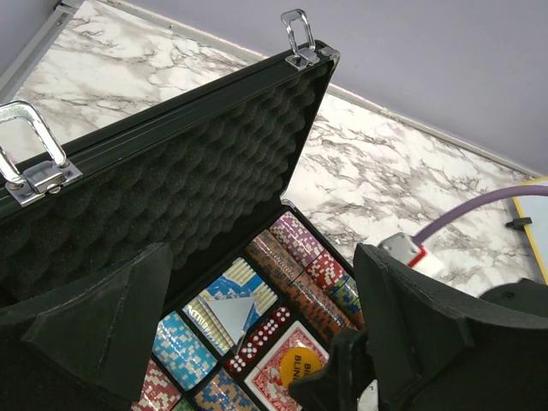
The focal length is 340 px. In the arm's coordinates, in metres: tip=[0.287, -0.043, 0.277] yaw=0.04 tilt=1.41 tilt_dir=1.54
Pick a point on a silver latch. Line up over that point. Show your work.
Silver latch: pixel (44, 177)
Where the gripper would land: (188, 333)
Gap right in the picture ≈ -0.096 m
Gap up in the picture ≈ 0.028 m
Picture right, in the arm's axes = (cos(yaw), sin(yaw)) = (cos(0.04), sin(0.04)) = (0.999, 0.040)
Picture up, in the arm's axes = (-sin(yaw), cos(yaw)) = (-0.040, 0.999)
Move = gap right · picture right + gap up · picture up = -0.096 · (0.999, 0.040) + 0.028 · (-0.040, 0.999) = (-0.097, 0.024) m
New position = tip + move = (0.287, -0.043) + (-0.097, 0.024) = (0.190, -0.019) m
Length of the move = √((-0.097)² + 0.024²) = 0.100 m
Lined up already (within 0.02 m)? 0.100 ≥ 0.02, so no
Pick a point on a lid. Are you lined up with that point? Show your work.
Lid: pixel (191, 169)
Where the gripper would land: (188, 333)
Gap right in the picture ≈ -0.030 m
Gap up in the picture ≈ 0.094 m
Picture right, in the arm's axes = (cos(yaw), sin(yaw)) = (cos(0.04), sin(0.04)) = (0.999, 0.040)
Picture up, in the arm's axes = (-sin(yaw), cos(yaw)) = (-0.040, 0.999)
Move = gap right · picture right + gap up · picture up = -0.030 · (0.999, 0.040) + 0.094 · (-0.040, 0.999) = (-0.034, 0.093) m
New position = tip + move = (0.287, -0.043) + (-0.034, 0.093) = (0.253, 0.050) m
Length of the move = √((-0.034)² + 0.093²) = 0.099 m
Lined up (within 0.02 m)? 0.099 ≥ 0.02, so no
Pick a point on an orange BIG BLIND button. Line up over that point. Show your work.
Orange BIG BLIND button: pixel (301, 361)
Where the gripper would land: (188, 333)
Gap right in the picture ≈ 0.124 m
Gap up in the picture ≈ -0.021 m
Picture right, in the arm's axes = (cos(yaw), sin(yaw)) = (cos(0.04), sin(0.04)) = (0.999, 0.040)
Picture up, in the arm's axes = (-sin(yaw), cos(yaw)) = (-0.040, 0.999)
Move = gap right · picture right + gap up · picture up = 0.124 · (0.999, 0.040) + (-0.021) · (-0.040, 0.999) = (0.125, -0.016) m
New position = tip + move = (0.287, -0.043) + (0.125, -0.016) = (0.412, -0.059) m
Length of the move = √(0.125² + (-0.016)²) = 0.126 m
Lined up already (within 0.02 m)? 0.126 ≥ 0.02, so no
